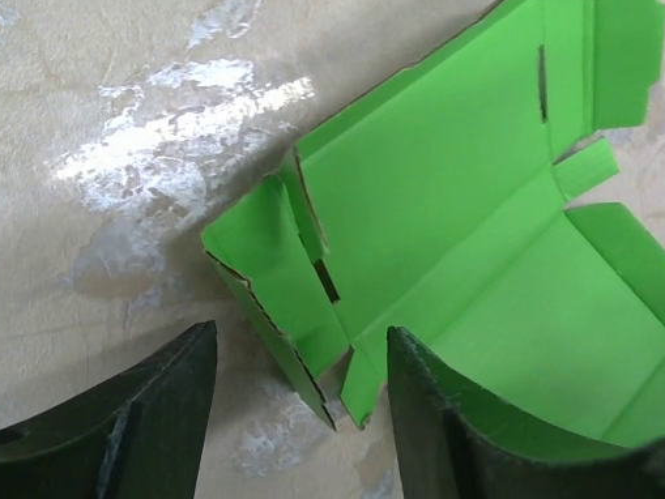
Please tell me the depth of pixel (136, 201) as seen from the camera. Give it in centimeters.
Looks like 15.7 centimeters.
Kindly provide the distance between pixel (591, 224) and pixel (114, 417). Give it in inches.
Somewhere around 8.7 inches.
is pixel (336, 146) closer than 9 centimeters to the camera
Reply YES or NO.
NO
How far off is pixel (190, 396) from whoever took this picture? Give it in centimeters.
11.7 centimeters, roughly.
